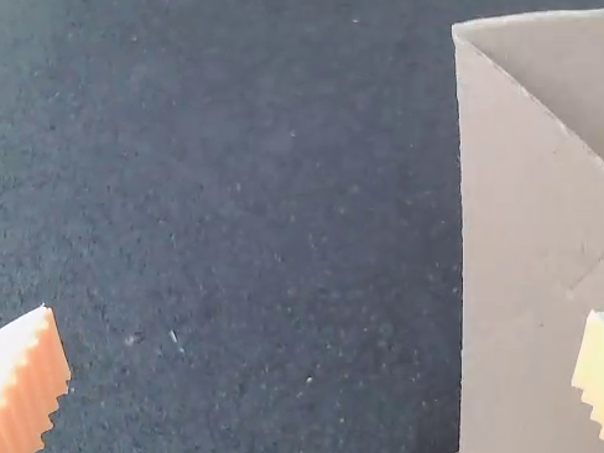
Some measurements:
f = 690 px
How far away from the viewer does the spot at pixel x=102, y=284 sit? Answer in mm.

Roughly 301 mm.

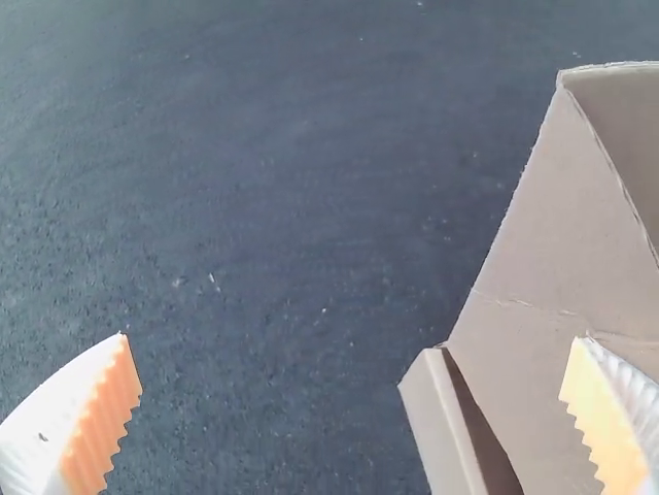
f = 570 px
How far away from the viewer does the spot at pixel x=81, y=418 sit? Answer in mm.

Roughly 96 mm.

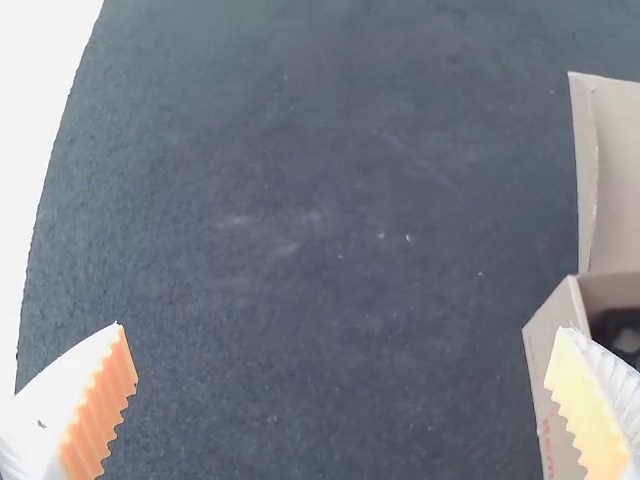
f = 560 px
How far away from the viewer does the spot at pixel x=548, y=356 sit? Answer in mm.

Roughly 334 mm.

